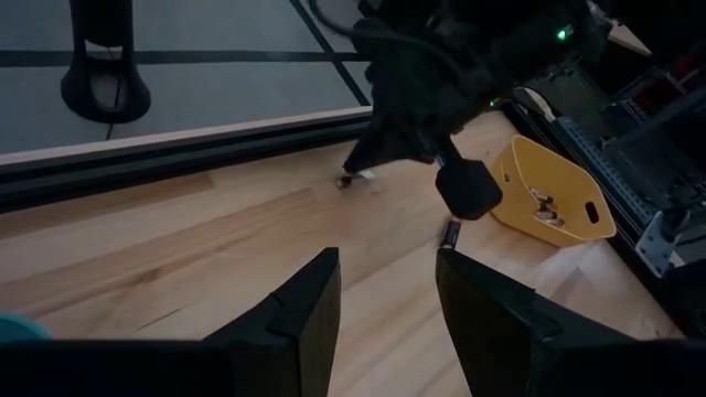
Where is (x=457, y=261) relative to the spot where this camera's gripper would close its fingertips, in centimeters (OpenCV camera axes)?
(1.6, -0.3, -1.7)

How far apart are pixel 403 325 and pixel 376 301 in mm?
29

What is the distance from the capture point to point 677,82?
120.32 inches

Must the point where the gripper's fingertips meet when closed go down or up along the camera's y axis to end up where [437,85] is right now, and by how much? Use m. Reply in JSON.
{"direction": "up", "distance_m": 0.094}

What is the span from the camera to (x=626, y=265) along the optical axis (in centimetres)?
50.8

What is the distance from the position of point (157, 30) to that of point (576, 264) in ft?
5.548

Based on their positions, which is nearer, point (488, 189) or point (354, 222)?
point (488, 189)

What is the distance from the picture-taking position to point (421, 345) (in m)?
0.286

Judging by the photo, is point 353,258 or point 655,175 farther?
point 655,175

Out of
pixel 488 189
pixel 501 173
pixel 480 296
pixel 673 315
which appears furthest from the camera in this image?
pixel 673 315

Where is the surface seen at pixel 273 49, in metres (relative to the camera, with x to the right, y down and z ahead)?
(-0.404, -0.749, 1.745)

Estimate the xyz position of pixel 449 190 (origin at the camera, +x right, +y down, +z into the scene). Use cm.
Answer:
(6.8, -0.8, 25.7)

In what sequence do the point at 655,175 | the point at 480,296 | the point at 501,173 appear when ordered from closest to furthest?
the point at 480,296 → the point at 501,173 → the point at 655,175

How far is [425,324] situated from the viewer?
0.298m

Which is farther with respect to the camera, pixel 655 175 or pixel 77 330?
pixel 655 175

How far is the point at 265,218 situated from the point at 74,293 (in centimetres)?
12.5

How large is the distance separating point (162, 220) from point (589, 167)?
2.073ft

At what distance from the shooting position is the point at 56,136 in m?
1.056

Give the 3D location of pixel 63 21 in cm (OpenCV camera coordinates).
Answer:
(-105.1, -64.9, 127.3)

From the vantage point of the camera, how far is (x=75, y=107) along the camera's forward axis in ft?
3.680

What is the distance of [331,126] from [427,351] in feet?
0.721

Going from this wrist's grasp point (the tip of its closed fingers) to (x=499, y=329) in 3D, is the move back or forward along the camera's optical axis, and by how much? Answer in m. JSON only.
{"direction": "back", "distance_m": 0.040}

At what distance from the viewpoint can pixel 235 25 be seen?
1.706 metres

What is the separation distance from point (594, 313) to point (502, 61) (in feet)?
1.120

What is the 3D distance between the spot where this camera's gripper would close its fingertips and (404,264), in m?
0.218

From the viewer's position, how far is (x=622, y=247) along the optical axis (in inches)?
20.09

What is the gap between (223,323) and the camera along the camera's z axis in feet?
0.746
